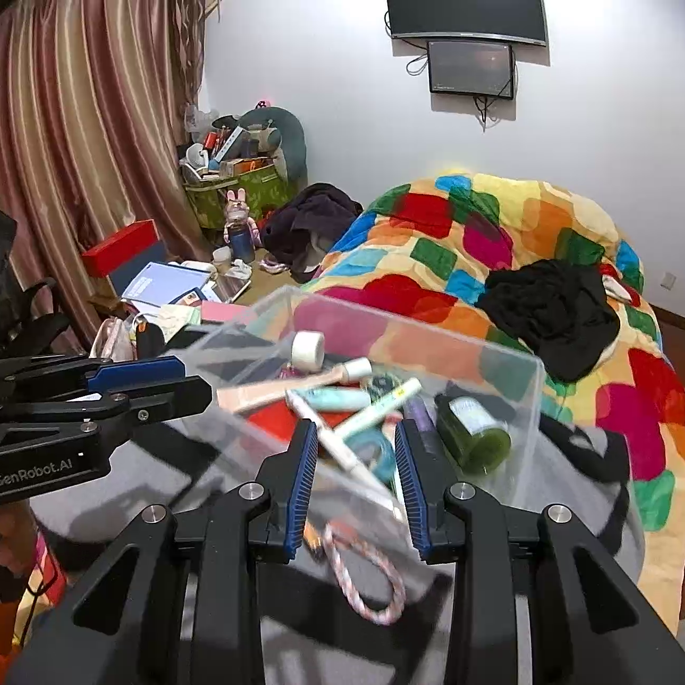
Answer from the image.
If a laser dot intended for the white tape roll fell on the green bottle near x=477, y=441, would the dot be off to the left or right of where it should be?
right

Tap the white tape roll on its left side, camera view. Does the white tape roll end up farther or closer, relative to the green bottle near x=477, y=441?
closer

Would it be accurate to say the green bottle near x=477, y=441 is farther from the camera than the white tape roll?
no

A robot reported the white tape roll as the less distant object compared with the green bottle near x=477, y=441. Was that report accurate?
no

